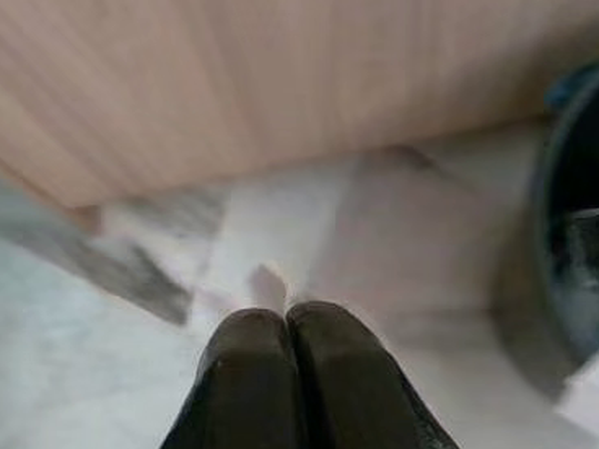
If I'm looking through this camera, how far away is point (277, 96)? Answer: Roughly 56.9 centimetres
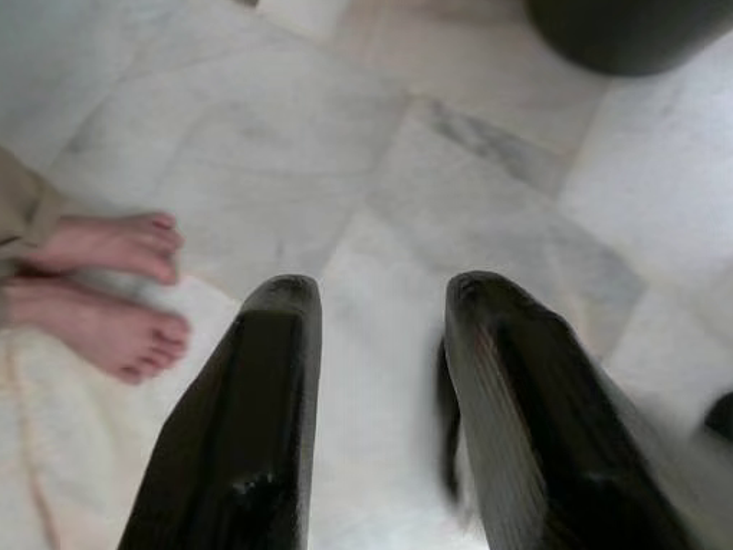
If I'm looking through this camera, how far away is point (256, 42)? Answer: Roughly 74.0 centimetres
